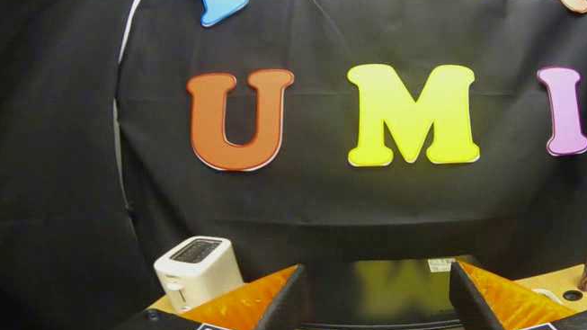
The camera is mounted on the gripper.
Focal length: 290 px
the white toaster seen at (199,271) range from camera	19 inches.
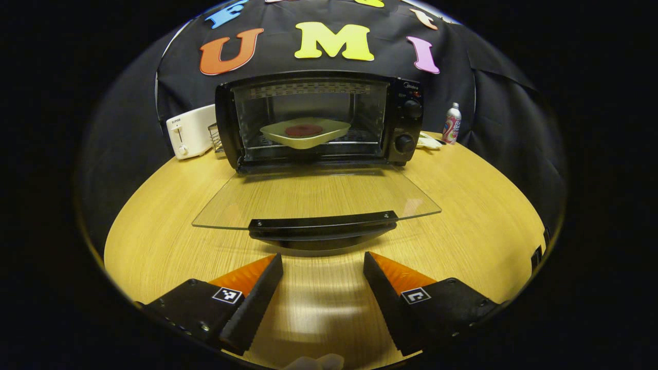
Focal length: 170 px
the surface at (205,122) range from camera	13 inches.
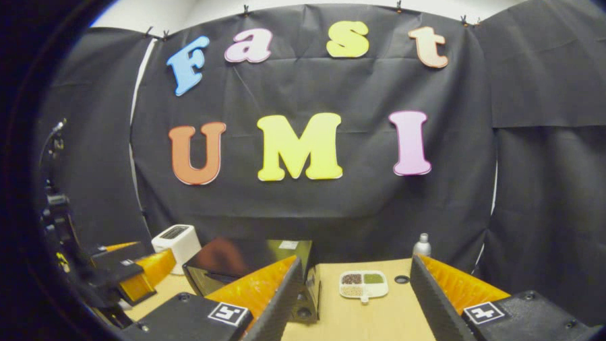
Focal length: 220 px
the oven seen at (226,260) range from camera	20 inches.
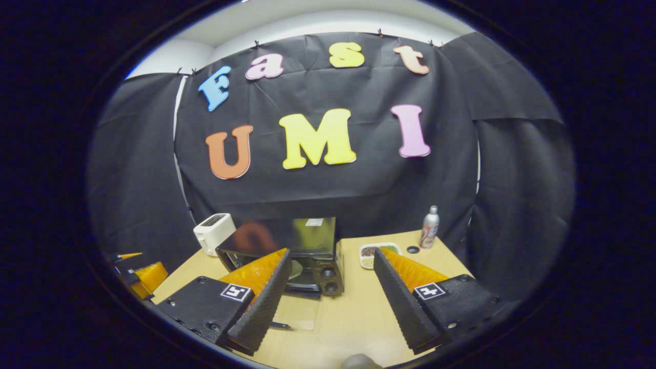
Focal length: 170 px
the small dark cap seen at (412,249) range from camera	21 inches.
